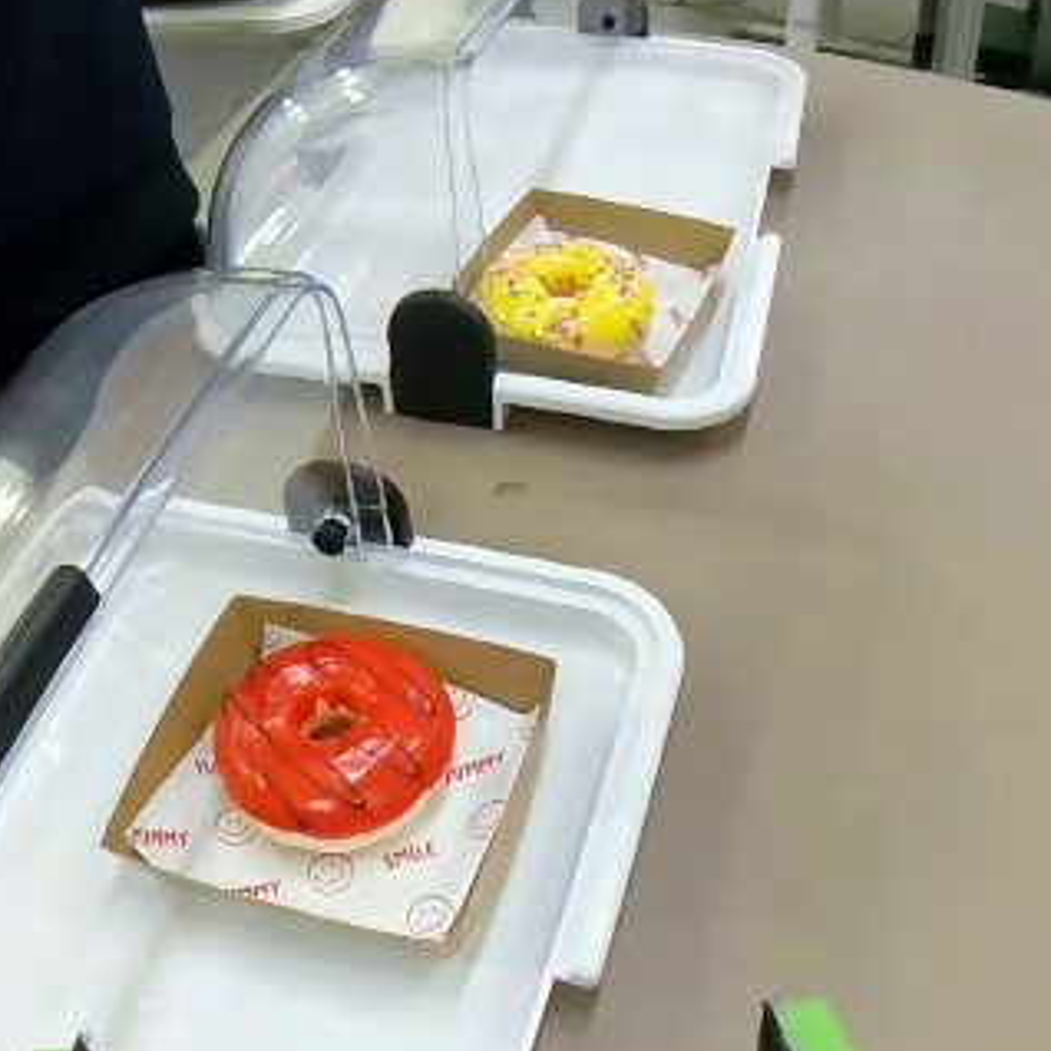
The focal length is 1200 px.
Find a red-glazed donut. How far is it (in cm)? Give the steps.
Pixel: (332, 735)
Opposite edges: (216, 740), (451, 740)
Apparent size = 451 - 216 = 235 px
Actual size ≈ 9.0 cm
Depth = focal length * actual size / apparent size = 1200 * 9.0 / 235 = 46.0 cm
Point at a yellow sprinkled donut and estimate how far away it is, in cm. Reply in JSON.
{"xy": [576, 295], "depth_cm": 61.3}
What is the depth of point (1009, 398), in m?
0.593
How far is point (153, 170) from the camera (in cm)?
70.2
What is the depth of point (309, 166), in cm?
53.3
